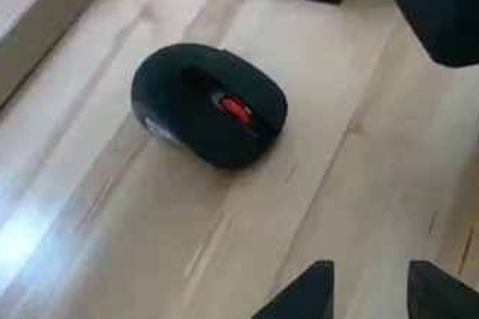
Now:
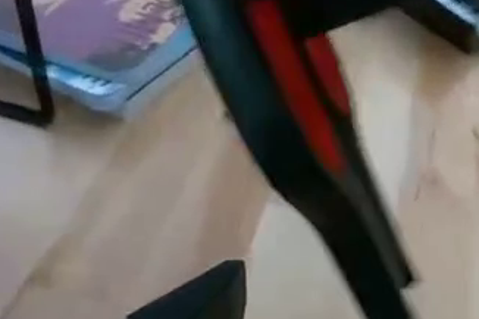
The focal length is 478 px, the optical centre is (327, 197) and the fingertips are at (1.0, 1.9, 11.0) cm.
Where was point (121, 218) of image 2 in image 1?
[412, 77]
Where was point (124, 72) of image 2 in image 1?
out of view
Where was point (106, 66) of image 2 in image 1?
out of view
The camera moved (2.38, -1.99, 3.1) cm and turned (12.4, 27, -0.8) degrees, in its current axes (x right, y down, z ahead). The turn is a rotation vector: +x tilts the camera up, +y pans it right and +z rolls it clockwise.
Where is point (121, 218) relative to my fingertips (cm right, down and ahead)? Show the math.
Same point in image 1: (412, 77)
Lens distortion: small
Without the rotation = (412, 77) rotated by (-12.4, -27, 0.8) degrees = (183, 182)
Disparity in x = 183 - 121 = 62 px
Pixels from centre = 183 - 327 = -144 px
Depth = (focal length × move right - pixels from centre × move ahead) / disparity = (478 × 2.38 - (-144) × 3.1) / 62 = (1137.64 - (-446.4)) / 62 = 1584.04 / 62 = 25.5 cm
Right of the camera = (x - centre x) × depth / focal length = (121 - 327) × 25.5 / 478 = -11.0 cm
Down from the camera = (y - centre y) × depth / focal length = (218 - 197) × 25.5 / 478 = 1.1 cm
Offset = (right, down, depth) - fingertips = (-11.0, 1.1, 25.5) - (1.0, 1.9, 11.0) = (-12.0, -0.8, 14.5) cm
Is that point where the fingertips would close? no
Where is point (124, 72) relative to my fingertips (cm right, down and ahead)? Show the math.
Same point in image 1: out of view, so can't triangulate
Depth by eye ≈ 27.8 cm
Right of the camera = (x - centre x) × depth / focal length = (124 - 327) × 27.8 / 478 = -11.8 cm
Down from the camera = (y - centre y) × depth / focal length = (72 - 197) × 27.8 / 478 = -7.3 cm
Offset = (right, down, depth) - fingertips = (-11.8, -7.3, 27.8) - (1.0, 1.9, 11.0) = (-12.8, -9.2, 16.8) cm
Is that point where the fingertips would close? no
